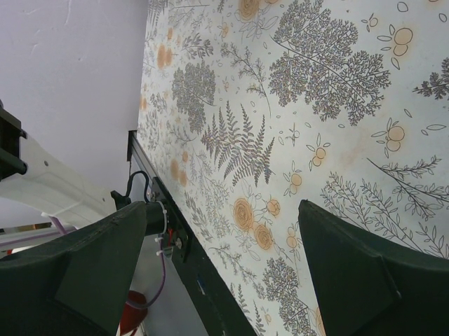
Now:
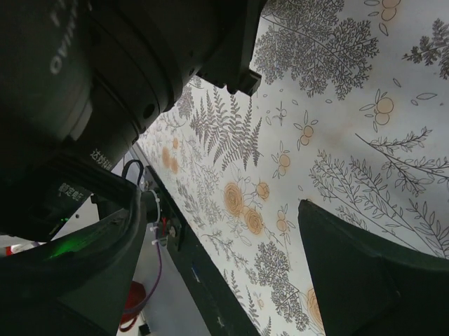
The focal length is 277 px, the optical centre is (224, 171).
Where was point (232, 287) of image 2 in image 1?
[239, 301]
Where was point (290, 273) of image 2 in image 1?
[299, 289]
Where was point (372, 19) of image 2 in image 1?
[385, 54]
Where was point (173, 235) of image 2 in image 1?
[179, 247]
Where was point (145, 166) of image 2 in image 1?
[152, 177]
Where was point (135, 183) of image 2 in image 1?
[142, 193]
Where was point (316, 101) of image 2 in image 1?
[329, 125]
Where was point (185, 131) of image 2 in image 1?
[196, 145]
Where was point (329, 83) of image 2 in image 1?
[342, 109]
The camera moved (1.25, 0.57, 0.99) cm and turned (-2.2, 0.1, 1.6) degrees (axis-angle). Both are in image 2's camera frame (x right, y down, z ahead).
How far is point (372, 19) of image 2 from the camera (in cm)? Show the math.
In image 1: (385, 54)
Lens distortion: small
With the camera's turn undone = (385, 54) rotated by (2.2, -0.1, -1.6) degrees = (384, 37)
Shift in y = 37 - 19 = 18 px
Pixels from centre = 37 - 171 = -134 px
Depth = (focal length * move down - pixels from centre * move ahead) / shift = (277 * 0.57 - (-134) * 0.99) / 18 = (157.89 - (-132.66)) / 18 = 290.55 / 18 = 16.1 cm
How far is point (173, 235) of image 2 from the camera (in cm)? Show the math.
In image 1: (179, 247)
Lens distortion: small
With the camera's turn undone = (179, 247) rotated by (2.2, -0.1, -1.6) degrees = (181, 237)
Shift in x = 181 - 173 = 8 px, too small to triangulate
Depth by eye: about 49.1 cm
